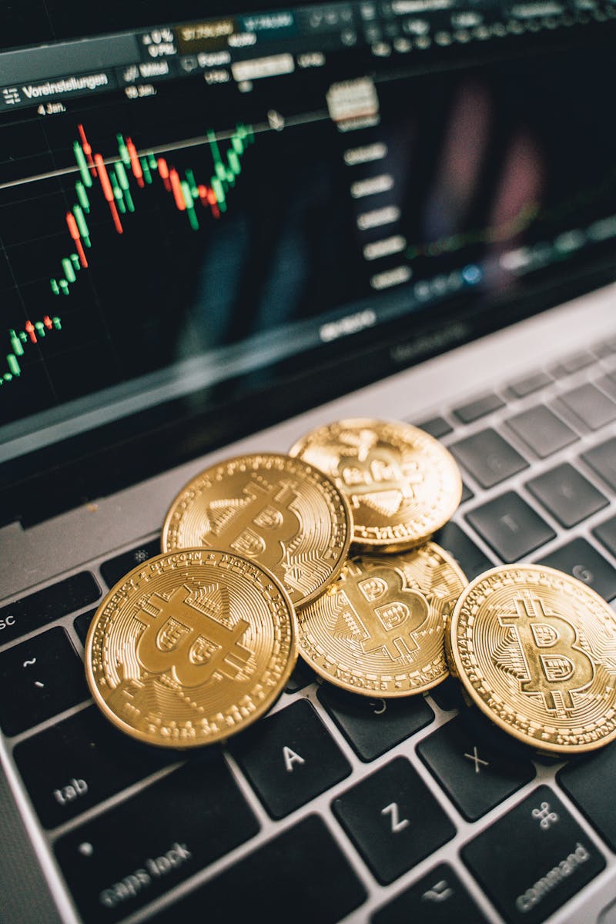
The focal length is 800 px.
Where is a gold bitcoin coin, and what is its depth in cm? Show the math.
Position in the image: (190, 647)
Endpoints: (94, 701), (288, 597)
Apparent size = sqrt((288 - 94)**2 + (701 - 597)**2) = 220 px
True size ~ 3.9 cm
Depth = focal length * true size / apparent size = 800 * 3.9 / 220 = 14.2 cm
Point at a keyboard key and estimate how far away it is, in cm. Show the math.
Position in the image: (83, 765)
Endpoints: (24, 780), (172, 750)
Apparent size = sqrt((172 - 24)**2 + (780 - 750)**2) = 151 px
True size ~ 2.5 cm
Depth = focal length * true size / apparent size = 800 * 2.5 / 151 = 13.2 cm
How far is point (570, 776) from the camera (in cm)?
14.0
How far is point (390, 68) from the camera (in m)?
0.174
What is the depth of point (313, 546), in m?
0.159
